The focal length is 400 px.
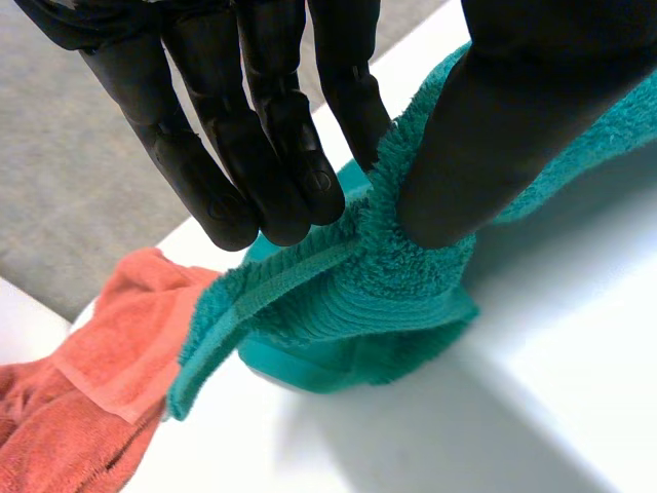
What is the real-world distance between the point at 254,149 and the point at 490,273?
17.2cm

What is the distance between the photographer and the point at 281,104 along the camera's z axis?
0.436 ft

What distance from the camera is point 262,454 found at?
24.0cm

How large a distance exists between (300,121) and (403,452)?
161 millimetres

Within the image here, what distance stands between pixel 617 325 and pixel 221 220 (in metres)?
0.183

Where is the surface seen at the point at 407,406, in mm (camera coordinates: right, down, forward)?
(40, 82, 210)

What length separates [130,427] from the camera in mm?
289

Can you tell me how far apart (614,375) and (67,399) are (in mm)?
373

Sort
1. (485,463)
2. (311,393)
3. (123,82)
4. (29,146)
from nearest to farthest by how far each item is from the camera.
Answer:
(123,82) < (485,463) < (311,393) < (29,146)

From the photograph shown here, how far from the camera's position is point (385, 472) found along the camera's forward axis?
0.633 ft

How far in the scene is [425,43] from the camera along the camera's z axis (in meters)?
0.621

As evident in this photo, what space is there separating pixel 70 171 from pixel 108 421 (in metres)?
0.435

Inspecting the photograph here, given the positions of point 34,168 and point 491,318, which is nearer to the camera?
point 491,318

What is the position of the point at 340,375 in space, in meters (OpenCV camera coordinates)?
(0.006, 0.074, 0.237)

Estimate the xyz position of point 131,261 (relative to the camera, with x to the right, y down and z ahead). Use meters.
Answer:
(-0.223, 0.013, 0.454)

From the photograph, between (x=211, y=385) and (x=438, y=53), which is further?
(x=438, y=53)

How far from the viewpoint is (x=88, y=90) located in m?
0.559

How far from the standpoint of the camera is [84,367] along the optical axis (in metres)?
0.353

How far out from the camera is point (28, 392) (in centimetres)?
37.4

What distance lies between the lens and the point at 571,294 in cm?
20.5

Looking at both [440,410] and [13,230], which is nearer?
[440,410]

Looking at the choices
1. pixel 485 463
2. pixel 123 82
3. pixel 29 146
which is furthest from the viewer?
pixel 29 146

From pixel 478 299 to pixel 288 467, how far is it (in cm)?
14.4
